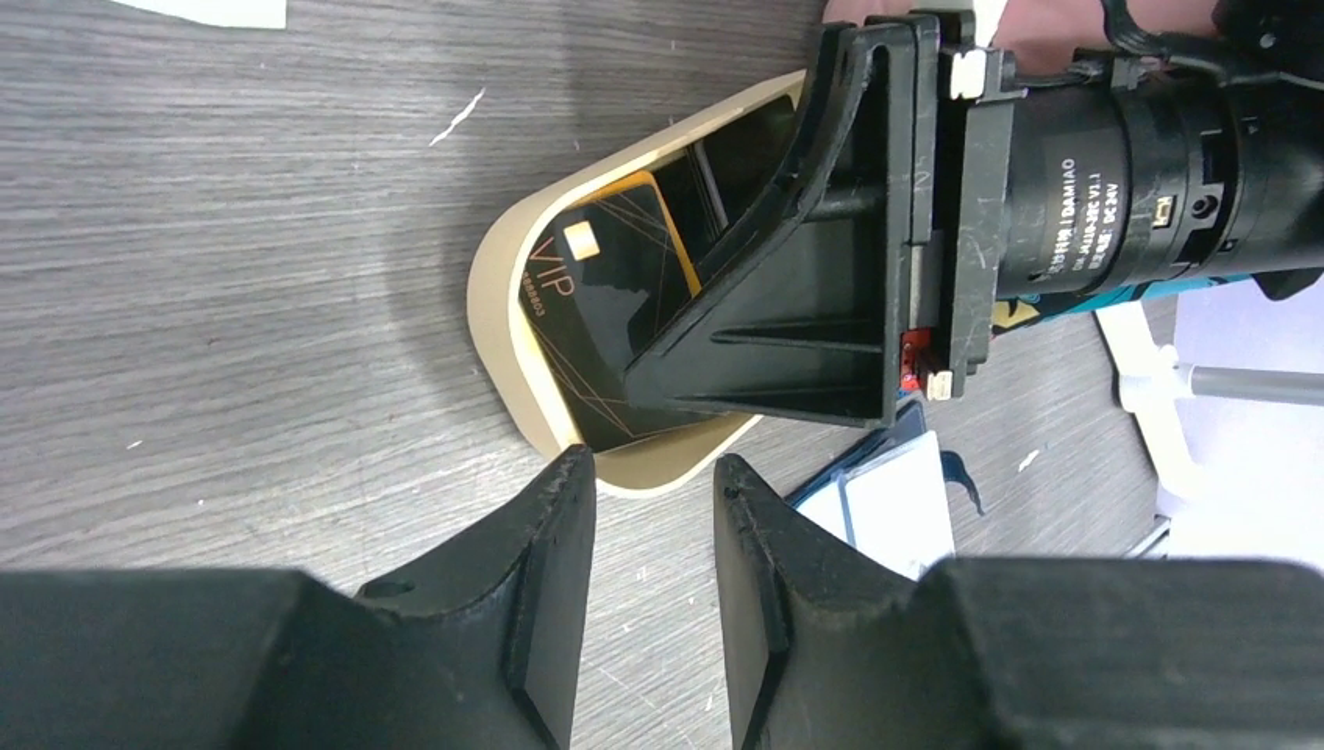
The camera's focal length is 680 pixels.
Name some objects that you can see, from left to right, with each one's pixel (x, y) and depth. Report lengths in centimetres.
- beige oval tray: [506, 346]; 19.4 cm
- white paper: [892, 508]; 34.9 cm

